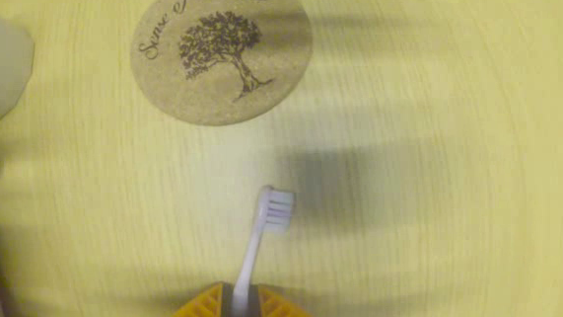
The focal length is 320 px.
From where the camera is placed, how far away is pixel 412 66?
0.149m

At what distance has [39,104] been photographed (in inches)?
5.66

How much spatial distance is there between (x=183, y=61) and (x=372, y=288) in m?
0.149

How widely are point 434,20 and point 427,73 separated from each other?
0.134 ft

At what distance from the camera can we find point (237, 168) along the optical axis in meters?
0.142

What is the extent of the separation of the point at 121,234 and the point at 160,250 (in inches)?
0.84

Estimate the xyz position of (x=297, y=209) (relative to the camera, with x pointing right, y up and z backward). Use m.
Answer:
(0.007, -0.025, -0.141)

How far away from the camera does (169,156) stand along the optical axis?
142 millimetres

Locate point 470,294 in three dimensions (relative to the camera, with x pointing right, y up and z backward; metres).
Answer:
(0.104, -0.077, -0.137)

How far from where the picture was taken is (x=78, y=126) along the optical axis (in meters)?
0.143

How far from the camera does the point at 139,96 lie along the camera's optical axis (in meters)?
0.145

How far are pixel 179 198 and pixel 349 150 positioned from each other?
0.262ft

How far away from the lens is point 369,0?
15.4 centimetres

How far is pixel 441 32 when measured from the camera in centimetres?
15.2

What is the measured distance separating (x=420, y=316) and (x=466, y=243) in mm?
47

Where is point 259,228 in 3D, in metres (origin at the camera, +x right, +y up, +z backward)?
(-0.009, -0.034, -0.138)

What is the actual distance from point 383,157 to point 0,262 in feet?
0.751

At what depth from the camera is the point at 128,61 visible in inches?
5.79
